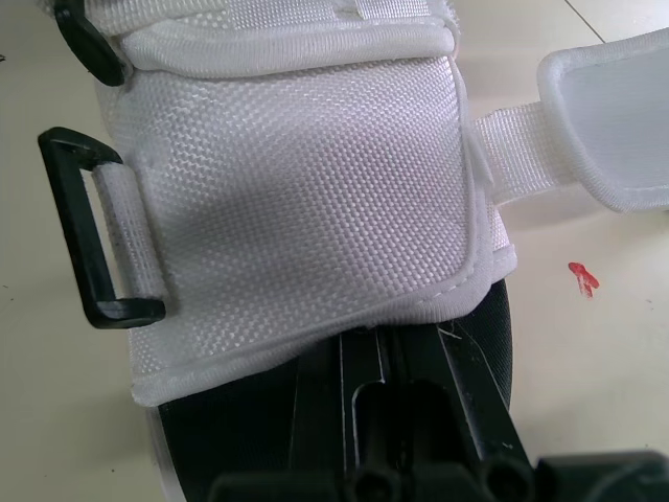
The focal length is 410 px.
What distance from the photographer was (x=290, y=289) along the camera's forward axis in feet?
0.222

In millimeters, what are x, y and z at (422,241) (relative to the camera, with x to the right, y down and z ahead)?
(14, -2, 69)

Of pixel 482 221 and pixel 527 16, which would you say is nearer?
pixel 482 221

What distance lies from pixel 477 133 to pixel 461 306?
40 mm

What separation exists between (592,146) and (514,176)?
18 millimetres

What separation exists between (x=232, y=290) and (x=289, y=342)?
0.013 m

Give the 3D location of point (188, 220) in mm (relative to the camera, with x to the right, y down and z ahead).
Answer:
(-26, -5, 70)

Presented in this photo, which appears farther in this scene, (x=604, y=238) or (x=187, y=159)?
(x=604, y=238)

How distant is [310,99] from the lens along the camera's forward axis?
0.233 feet

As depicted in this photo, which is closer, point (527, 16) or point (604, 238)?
point (604, 238)

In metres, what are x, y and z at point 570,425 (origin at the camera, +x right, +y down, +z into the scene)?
(0.070, 0.052, 0.121)

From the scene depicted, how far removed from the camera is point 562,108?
0.085m

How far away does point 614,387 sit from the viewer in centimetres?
13.2

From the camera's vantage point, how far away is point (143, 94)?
3.01 inches

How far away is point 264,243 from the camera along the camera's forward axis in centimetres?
6.9

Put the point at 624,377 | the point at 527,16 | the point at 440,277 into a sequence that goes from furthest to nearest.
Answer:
the point at 527,16
the point at 624,377
the point at 440,277

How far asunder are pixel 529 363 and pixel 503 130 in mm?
77

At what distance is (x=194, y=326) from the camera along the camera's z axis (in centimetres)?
6.9

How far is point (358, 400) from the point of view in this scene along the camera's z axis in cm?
5.9

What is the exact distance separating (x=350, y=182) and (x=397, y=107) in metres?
0.018

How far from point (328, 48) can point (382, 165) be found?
23 mm

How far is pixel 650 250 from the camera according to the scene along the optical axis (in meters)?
0.166

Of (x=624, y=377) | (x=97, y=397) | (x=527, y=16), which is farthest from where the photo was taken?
(x=527, y=16)
